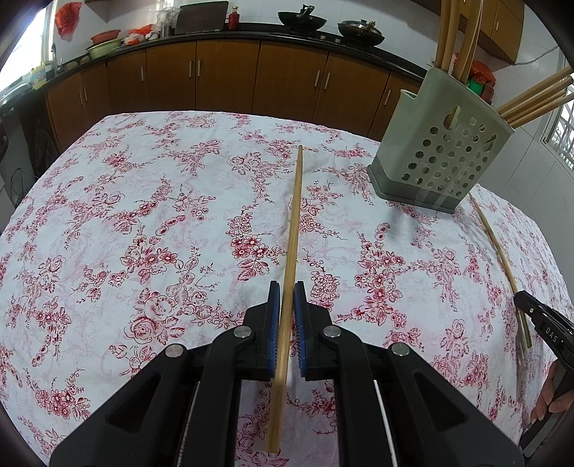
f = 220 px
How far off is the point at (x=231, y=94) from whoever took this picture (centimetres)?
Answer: It's 113.3 centimetres away.
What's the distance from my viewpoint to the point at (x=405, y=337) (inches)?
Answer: Its depth is about 4.8 inches.
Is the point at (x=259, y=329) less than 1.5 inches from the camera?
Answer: Nope
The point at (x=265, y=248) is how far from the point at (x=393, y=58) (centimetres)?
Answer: ~200.0 centimetres
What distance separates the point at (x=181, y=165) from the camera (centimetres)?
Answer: Roughly 19.5 centimetres.
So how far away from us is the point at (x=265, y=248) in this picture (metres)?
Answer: 0.151 metres.
